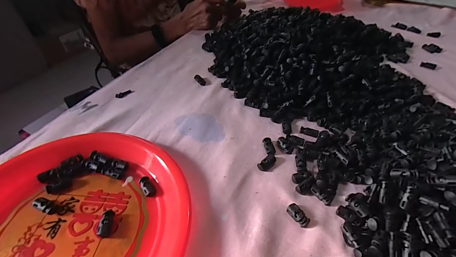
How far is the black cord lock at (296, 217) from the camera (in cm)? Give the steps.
Edge pixels: (288, 205), (308, 225)
True size ≈ 3.3 cm
Size in pixels = √((308 - 288)² + (225 - 205)²) = 28 px
Focal length ≈ 240 px
Distance from the camera = focal length · true size / size in pixels = 240 · 3.3 / 28 = 28.3 cm
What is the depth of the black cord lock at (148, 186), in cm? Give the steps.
Edge pixels: (141, 177), (153, 196)
True size ≈ 2.8 cm
Size in pixels = √((153 - 141)² + (196 - 177)²) = 22 px
Distance from the camera = focal length · true size / size in pixels = 240 · 2.8 / 22 = 30.5 cm
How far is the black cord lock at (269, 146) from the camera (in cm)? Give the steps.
Edge pixels: (266, 137), (273, 155)
True size ≈ 2.8 cm
Size in pixels = √((273 - 266)² + (155 - 137)²) = 19 px
Distance from the camera = focal length · true size / size in pixels = 240 · 2.8 / 19 = 35.4 cm
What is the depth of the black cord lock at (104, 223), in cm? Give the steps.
Edge pixels: (109, 209), (102, 237)
True size ≈ 3.3 cm
Size in pixels = √((109 - 102)² + (237 - 209)²) = 29 px
Distance from the camera = focal length · true size / size in pixels = 240 · 3.3 / 29 = 27.3 cm
